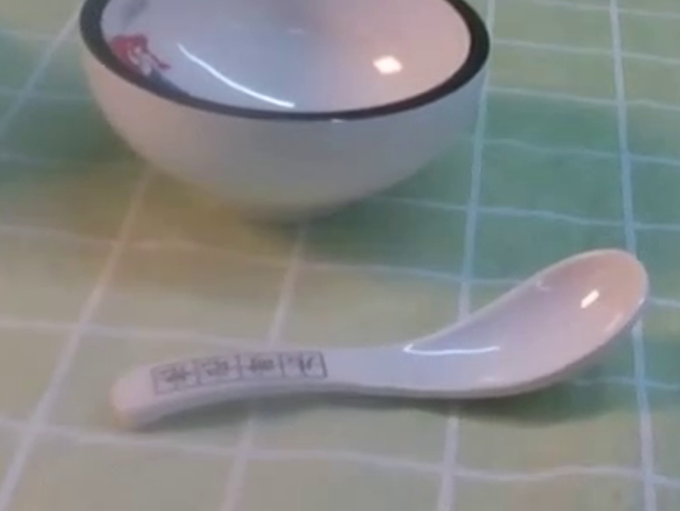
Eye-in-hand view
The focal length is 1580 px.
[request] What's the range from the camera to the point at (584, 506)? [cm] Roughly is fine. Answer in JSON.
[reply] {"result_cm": 34}
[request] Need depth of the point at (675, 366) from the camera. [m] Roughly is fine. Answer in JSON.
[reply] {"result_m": 0.38}
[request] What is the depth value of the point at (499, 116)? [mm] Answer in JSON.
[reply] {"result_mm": 483}
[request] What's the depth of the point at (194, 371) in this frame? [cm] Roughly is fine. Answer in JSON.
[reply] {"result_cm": 36}
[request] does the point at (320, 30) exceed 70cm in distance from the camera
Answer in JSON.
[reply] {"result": false}
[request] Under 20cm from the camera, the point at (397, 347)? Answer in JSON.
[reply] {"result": false}
